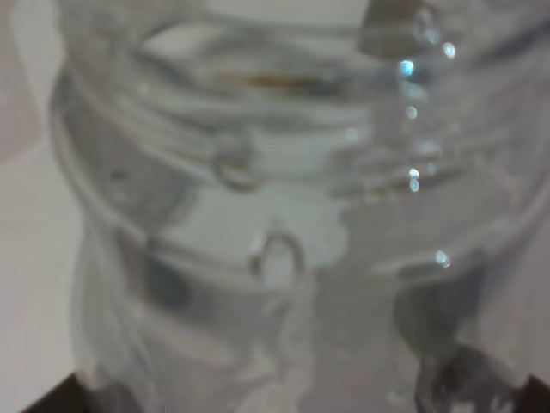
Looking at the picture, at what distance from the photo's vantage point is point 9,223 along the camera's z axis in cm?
25.9

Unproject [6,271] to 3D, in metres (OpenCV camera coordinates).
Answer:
(-0.145, 0.034, 0.283)

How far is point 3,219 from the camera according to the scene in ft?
0.836

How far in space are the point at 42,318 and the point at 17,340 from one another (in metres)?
0.020

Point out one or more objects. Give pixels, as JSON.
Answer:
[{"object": "bottle", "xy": [284, 198]}]

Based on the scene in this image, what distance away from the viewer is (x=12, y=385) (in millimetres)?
358

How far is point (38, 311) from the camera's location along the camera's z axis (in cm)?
33.1

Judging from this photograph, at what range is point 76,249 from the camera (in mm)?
317

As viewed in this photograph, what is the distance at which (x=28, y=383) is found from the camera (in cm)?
36.6

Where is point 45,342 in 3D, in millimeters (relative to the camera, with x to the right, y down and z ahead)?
(-158, 92, 360)

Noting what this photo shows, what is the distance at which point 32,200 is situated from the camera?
0.261m

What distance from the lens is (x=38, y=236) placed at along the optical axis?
282mm
